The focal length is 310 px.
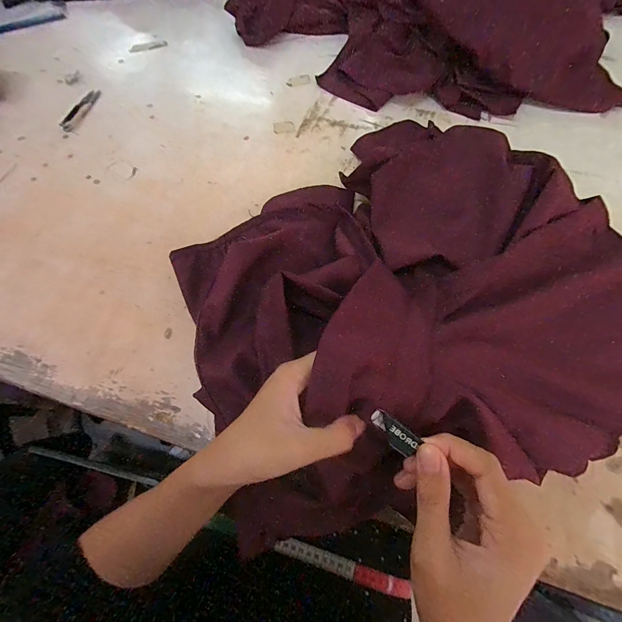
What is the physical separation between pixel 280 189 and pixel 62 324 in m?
0.310

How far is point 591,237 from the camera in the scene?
1.042 feet

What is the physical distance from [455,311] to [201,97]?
0.534 meters

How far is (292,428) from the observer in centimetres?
19.6

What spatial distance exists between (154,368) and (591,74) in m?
0.720

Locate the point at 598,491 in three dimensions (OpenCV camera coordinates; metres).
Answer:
(0.243, 0.152, 0.266)

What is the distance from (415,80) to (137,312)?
0.525m

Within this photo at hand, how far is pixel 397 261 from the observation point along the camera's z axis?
0.332 m

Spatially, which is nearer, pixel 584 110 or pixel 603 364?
pixel 603 364

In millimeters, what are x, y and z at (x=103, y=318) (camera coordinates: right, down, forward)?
(-237, 9, 359)

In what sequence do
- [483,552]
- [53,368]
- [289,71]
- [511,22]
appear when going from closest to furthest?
1. [483,552]
2. [53,368]
3. [511,22]
4. [289,71]

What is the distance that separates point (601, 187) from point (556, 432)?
1.222 ft

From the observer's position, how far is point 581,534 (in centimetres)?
25.5

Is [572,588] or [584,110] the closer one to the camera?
[572,588]

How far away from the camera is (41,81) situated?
0.535 m

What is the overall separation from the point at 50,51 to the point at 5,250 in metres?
0.445

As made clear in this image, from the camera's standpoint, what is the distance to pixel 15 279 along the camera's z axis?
384mm

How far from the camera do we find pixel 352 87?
1.667 ft

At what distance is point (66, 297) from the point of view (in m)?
0.375

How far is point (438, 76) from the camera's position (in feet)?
1.581

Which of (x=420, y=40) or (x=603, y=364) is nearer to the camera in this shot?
(x=603, y=364)

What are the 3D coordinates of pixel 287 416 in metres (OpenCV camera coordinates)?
(-0.015, 0.067, 0.198)

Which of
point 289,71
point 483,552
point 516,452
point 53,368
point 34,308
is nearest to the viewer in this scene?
point 483,552
